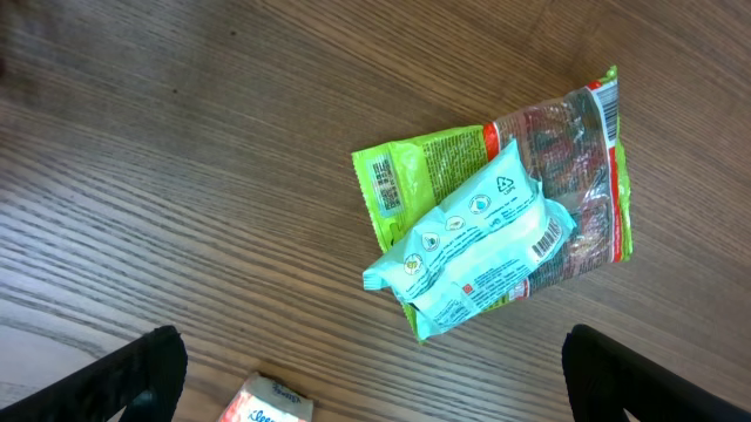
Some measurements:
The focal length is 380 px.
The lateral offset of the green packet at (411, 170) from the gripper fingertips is 2.1 centimetres right.
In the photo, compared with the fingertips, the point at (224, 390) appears lower.
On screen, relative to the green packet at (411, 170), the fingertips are lower.
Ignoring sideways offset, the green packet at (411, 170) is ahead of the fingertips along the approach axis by 15.1 centimetres.
